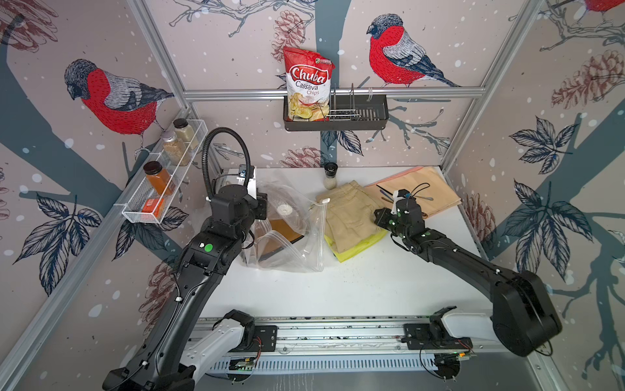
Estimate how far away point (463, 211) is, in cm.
111.7
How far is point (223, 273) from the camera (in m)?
0.461
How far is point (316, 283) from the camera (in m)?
0.865
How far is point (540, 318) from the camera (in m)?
0.436
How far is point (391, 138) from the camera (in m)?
1.183
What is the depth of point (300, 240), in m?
0.958
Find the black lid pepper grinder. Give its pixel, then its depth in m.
(330, 167), 1.078 m
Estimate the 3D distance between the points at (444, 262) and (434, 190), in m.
0.636
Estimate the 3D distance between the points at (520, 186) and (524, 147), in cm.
13.2
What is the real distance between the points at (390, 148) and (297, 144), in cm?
48.1
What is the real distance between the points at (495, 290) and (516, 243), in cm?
54.0
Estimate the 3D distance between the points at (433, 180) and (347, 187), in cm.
47.9
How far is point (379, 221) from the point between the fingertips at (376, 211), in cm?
11.4
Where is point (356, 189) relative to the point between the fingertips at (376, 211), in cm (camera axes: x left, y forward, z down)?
6.2, 9.3, -8.2
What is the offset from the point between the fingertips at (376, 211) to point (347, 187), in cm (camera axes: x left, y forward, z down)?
9.6, 12.6, -9.0
